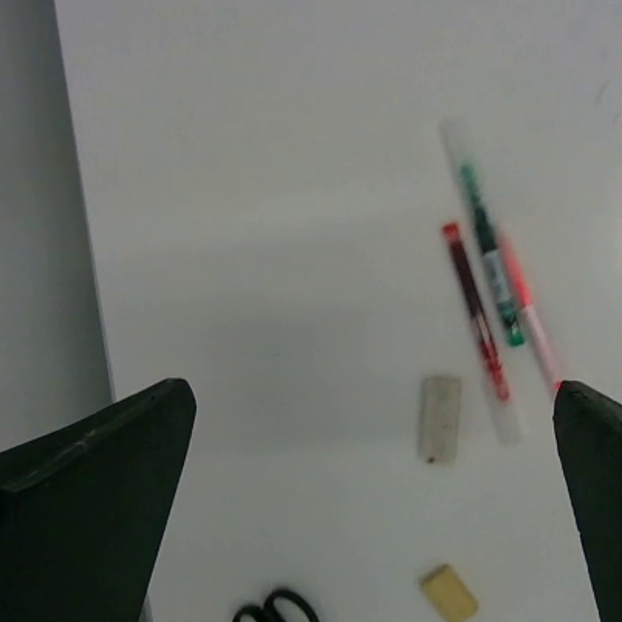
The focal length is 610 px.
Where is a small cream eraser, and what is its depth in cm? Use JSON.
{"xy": [446, 593], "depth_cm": 38.2}
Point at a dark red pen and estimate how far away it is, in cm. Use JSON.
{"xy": [480, 327], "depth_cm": 36.6}
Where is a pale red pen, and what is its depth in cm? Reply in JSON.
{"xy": [525, 299], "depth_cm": 36.0}
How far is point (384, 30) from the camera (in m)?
0.36
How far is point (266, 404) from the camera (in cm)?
40.7
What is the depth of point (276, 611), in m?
0.42
